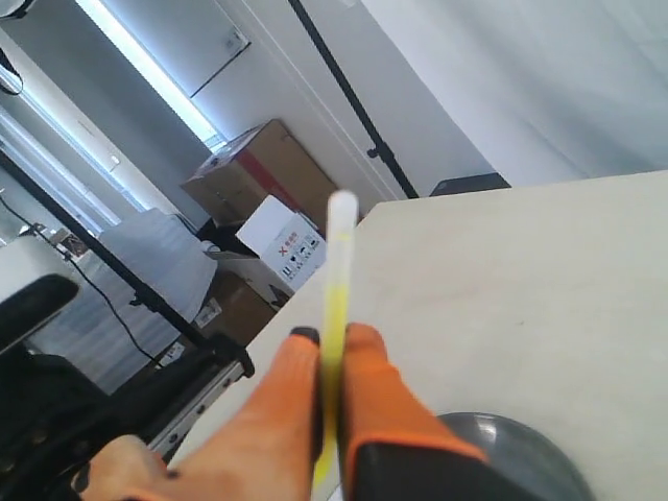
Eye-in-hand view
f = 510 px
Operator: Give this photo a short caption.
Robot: Gripper holding a thin yellow-and-white stick
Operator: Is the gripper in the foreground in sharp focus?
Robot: No, the gripper close to the camera looks blurry.
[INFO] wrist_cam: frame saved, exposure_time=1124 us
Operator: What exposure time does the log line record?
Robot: The log line records an exposure time of 1124 us.
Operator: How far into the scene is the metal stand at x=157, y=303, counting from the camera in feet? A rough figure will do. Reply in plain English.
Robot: About 5 ft from the camera.
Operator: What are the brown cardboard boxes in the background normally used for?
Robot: Storing or shipping goods
